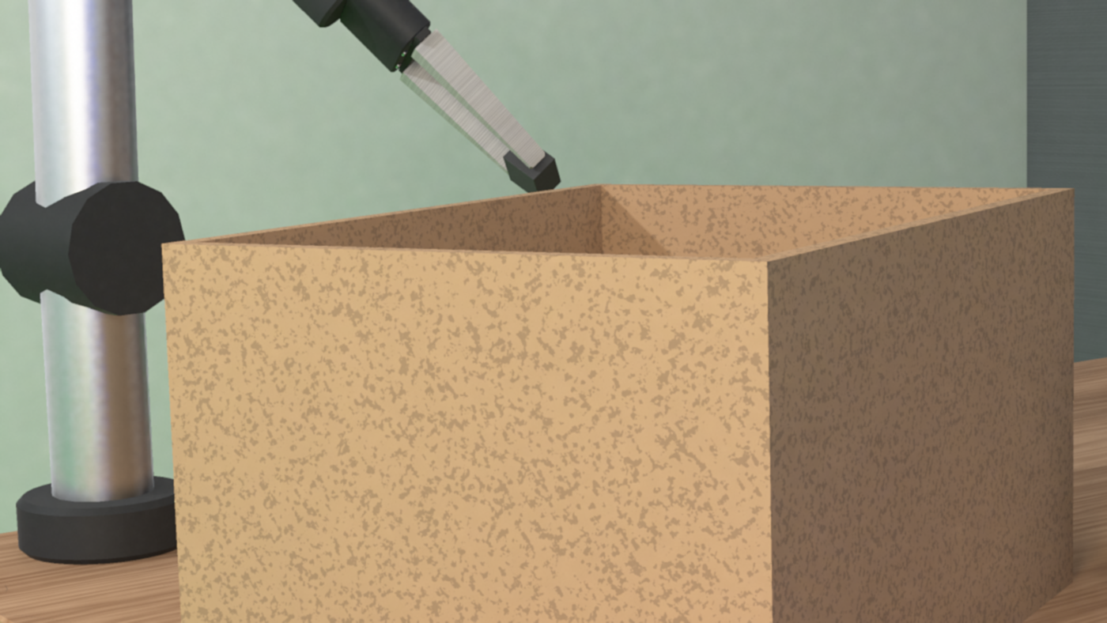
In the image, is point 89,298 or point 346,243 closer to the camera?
point 346,243

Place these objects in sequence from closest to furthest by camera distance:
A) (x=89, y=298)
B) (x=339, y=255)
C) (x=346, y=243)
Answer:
(x=339, y=255) < (x=346, y=243) < (x=89, y=298)

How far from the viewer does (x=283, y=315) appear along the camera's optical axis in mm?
902

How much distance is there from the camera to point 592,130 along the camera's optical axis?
4233 millimetres

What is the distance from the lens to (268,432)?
0.914 m

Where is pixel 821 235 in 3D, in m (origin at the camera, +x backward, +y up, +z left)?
(-1.190, 0.044, -0.155)

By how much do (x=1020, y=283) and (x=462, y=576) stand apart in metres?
0.351

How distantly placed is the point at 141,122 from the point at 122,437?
99.55 inches

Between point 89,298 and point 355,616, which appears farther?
point 89,298

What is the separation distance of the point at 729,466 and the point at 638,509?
0.150 feet

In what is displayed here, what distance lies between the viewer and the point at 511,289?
0.840 m

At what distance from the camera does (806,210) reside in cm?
119.2

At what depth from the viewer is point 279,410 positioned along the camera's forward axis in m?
0.909

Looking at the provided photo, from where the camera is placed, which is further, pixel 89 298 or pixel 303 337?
pixel 89 298

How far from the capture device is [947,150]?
15.612 ft

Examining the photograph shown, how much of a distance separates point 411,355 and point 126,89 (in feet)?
1.511

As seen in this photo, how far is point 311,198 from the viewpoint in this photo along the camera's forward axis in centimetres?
390.9

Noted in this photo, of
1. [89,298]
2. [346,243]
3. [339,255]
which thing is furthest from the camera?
[89,298]

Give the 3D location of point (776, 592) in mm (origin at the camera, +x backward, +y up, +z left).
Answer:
(-800, -109, -87)

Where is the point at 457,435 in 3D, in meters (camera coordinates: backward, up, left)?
(-0.863, -0.052, 0.040)

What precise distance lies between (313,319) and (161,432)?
2.969 m

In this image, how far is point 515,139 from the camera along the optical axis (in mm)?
1500

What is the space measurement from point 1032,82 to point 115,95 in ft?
12.767
